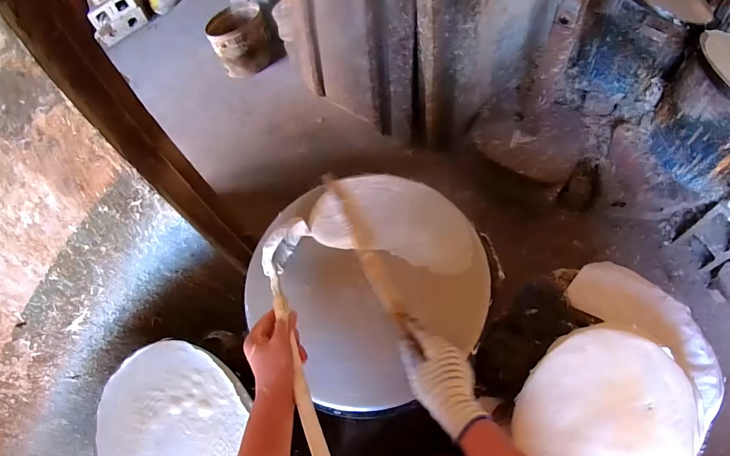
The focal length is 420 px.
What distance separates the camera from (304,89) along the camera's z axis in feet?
6.668

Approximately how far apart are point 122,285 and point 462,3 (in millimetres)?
1083

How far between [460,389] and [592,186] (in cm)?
128.0

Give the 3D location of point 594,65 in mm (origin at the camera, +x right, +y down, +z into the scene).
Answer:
(831, -674, 1352)

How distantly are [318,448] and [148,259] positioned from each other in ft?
1.707

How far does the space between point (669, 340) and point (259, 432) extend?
2.637ft

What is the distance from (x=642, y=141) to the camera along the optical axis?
1.220 meters

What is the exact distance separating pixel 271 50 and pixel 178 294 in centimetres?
164.7

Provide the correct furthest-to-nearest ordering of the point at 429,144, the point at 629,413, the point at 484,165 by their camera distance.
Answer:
1. the point at 429,144
2. the point at 484,165
3. the point at 629,413

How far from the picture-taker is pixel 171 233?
0.739 m

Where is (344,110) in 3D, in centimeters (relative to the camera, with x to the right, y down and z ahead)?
(-10.6, -53.9, 186.7)

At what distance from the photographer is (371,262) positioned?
1.988 feet

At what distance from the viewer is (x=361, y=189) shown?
0.686 metres

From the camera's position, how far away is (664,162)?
1162 mm

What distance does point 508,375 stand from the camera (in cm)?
68.7

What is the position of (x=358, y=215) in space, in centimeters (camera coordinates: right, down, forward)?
(-1.0, -2.0, 65.5)

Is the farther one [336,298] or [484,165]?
[484,165]

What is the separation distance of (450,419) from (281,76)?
6.770 feet

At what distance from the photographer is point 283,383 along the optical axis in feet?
1.432

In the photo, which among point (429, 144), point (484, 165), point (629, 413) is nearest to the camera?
point (629, 413)

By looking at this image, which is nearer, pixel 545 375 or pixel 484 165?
pixel 545 375

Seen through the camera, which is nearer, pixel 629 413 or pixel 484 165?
pixel 629 413

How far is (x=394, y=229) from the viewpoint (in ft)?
2.129
